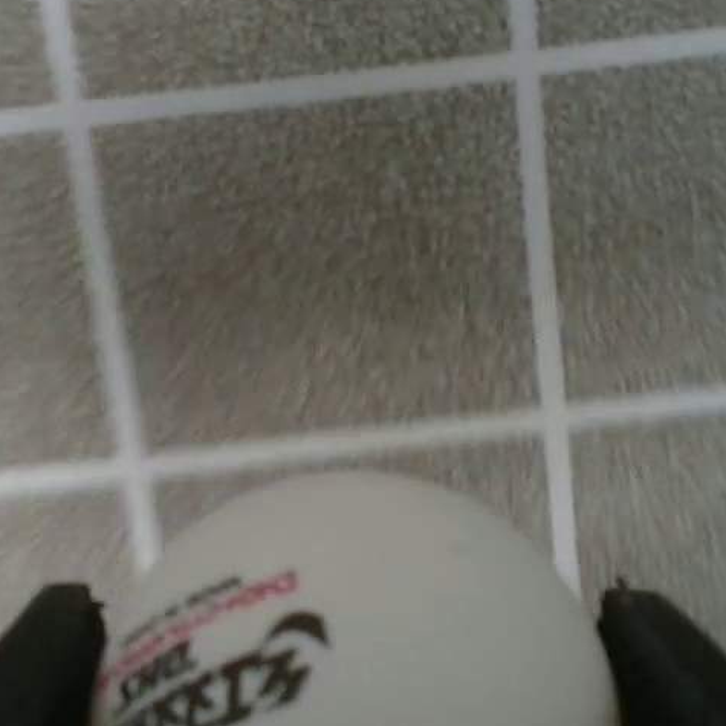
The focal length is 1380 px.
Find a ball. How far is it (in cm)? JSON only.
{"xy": [355, 700], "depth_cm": 8.9}
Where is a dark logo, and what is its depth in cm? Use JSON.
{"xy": [207, 700], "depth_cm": 9.0}
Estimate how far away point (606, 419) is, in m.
0.160
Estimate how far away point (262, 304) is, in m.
0.154
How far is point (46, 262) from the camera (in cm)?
15.2
